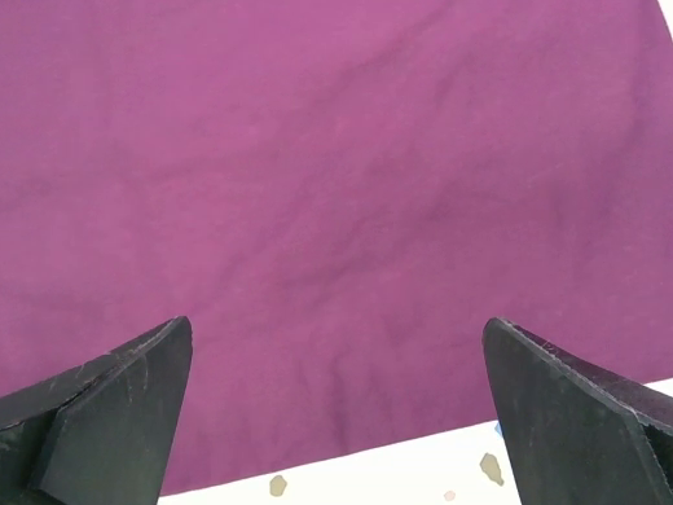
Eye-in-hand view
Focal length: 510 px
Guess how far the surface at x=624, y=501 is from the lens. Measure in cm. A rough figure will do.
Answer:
7 centimetres
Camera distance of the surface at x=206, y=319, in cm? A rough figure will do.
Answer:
32 centimetres
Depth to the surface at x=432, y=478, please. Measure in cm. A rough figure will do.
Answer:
28 centimetres
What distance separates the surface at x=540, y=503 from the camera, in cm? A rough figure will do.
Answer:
11 centimetres
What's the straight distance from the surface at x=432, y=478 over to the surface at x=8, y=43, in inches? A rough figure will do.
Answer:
16 inches
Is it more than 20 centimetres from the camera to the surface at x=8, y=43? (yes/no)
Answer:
yes
